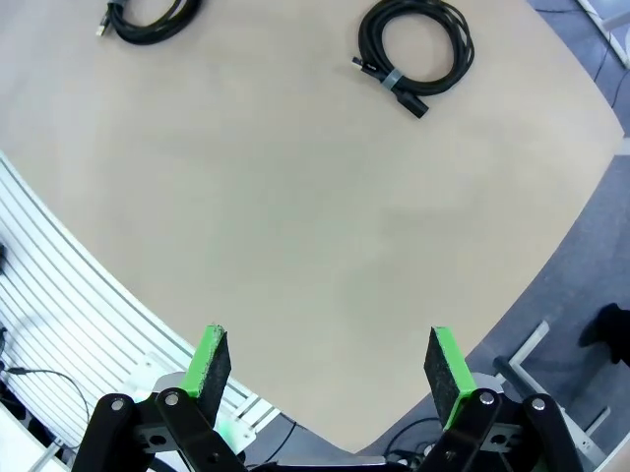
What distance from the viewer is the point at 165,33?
0.315 metres

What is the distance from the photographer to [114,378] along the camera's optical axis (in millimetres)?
551

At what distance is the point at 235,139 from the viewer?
0.349 m

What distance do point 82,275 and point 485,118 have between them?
64.5 cm

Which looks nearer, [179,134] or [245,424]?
[179,134]

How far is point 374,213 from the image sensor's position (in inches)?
14.41

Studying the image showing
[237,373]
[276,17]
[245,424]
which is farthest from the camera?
[245,424]

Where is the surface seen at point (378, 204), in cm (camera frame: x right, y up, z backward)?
(6.4, 4.2, -36.5)

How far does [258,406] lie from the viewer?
560 millimetres

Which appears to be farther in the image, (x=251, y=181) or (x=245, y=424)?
(x=245, y=424)

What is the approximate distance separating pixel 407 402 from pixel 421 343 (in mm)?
84

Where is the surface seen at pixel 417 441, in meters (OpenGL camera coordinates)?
(0.477, -0.931, -1.462)

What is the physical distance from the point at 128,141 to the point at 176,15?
0.149 metres

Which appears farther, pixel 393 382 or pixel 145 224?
pixel 393 382

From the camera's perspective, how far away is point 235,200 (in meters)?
0.360

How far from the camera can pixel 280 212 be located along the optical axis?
36.4cm

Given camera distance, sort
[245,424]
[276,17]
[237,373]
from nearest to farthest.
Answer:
[276,17], [237,373], [245,424]

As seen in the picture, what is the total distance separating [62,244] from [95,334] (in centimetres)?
17.1

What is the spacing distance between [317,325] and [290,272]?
0.220 feet

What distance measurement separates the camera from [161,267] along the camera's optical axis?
37.0 cm

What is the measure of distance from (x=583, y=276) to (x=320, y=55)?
1605 millimetres

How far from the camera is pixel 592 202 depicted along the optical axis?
1.259 m

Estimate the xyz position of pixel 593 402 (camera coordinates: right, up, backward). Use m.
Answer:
(1.599, -0.918, -1.462)
